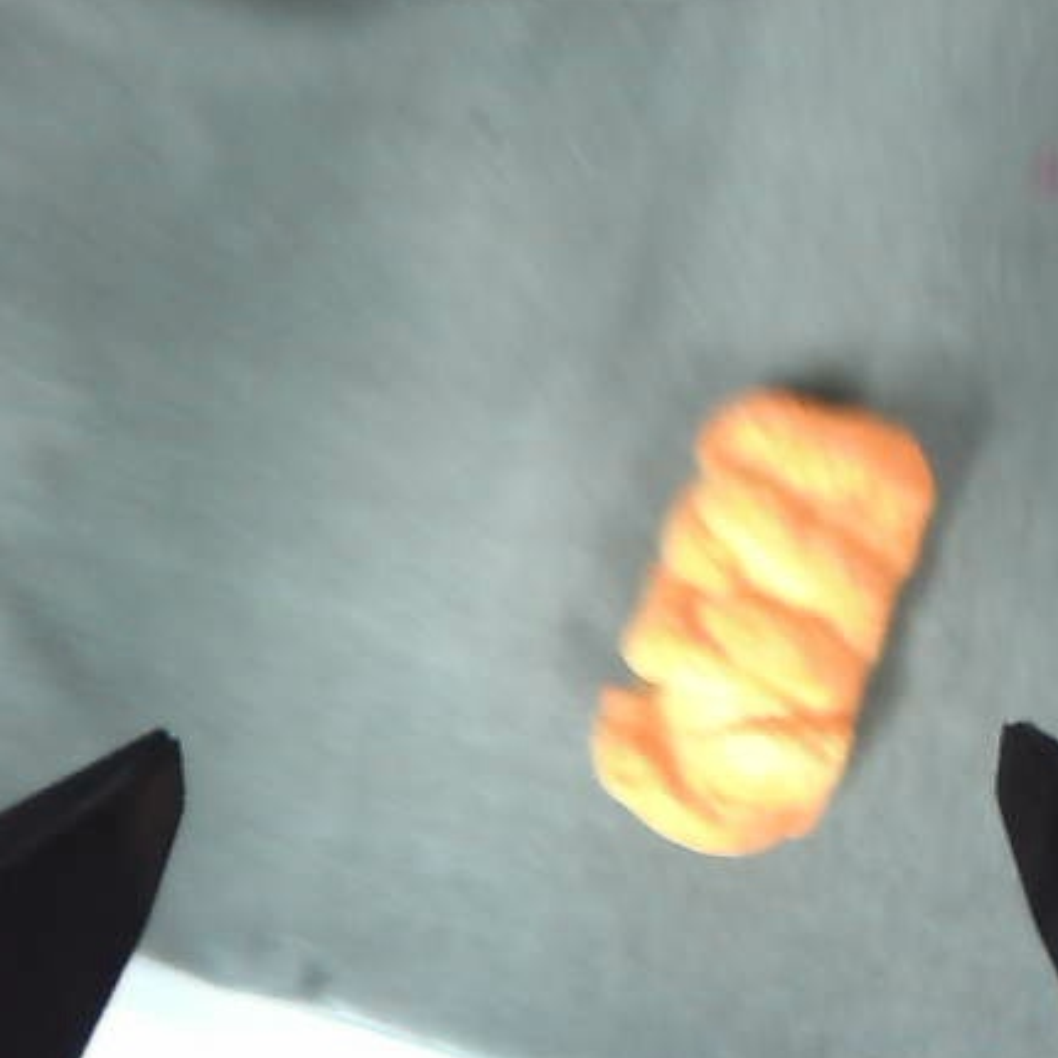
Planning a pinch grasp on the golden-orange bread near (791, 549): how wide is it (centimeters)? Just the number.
5

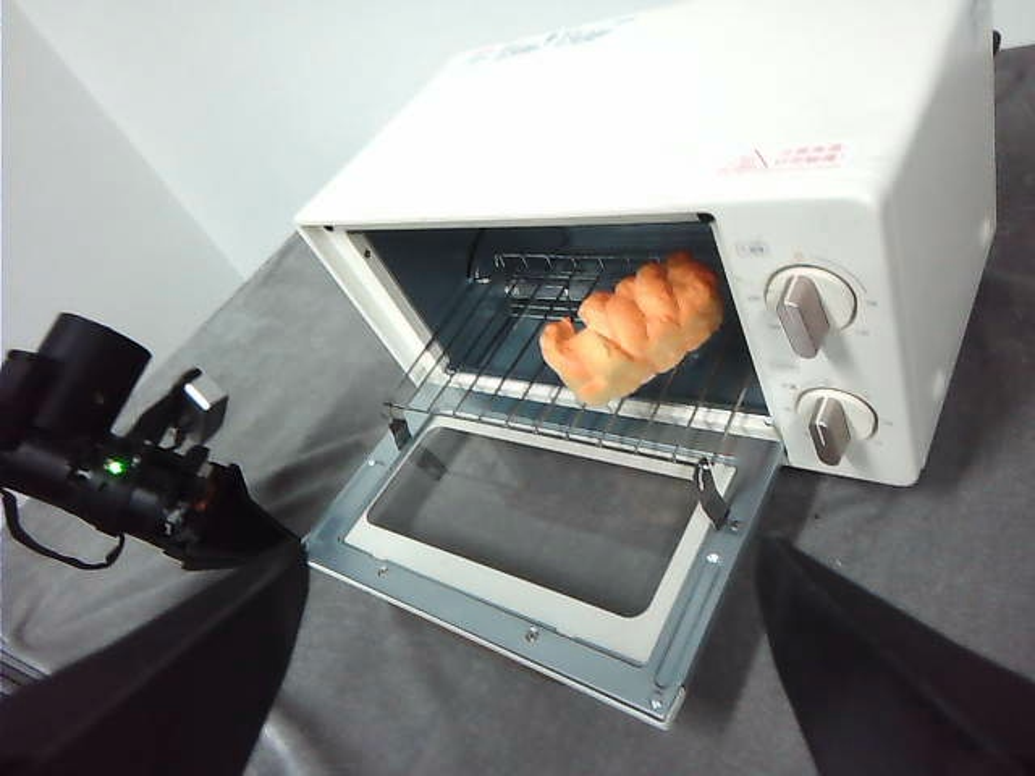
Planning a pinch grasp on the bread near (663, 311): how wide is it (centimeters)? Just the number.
5

